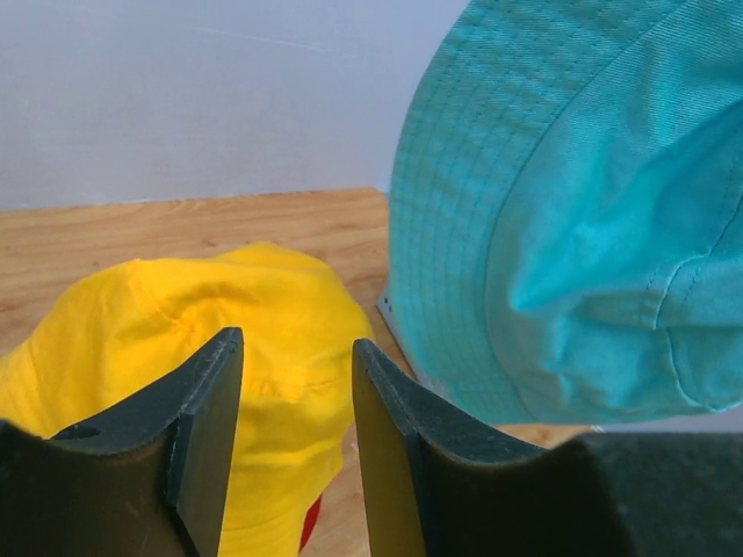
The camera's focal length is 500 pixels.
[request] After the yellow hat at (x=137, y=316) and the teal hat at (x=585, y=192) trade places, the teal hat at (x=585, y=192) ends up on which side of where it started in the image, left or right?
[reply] Left.
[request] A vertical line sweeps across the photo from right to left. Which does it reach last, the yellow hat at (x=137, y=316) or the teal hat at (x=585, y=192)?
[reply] The yellow hat.
